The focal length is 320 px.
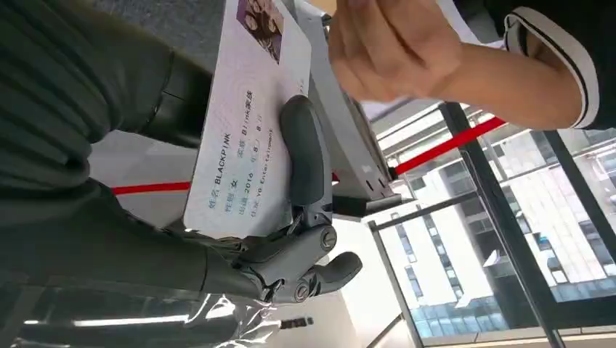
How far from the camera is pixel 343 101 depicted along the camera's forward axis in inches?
59.47

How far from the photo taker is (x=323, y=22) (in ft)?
5.57

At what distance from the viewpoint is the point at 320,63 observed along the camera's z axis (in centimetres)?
146.7

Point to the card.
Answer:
(242, 124)
